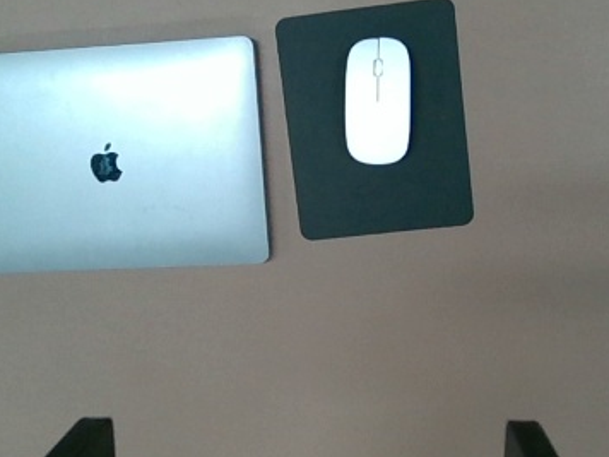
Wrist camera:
the white mouse - width:
6 centimetres
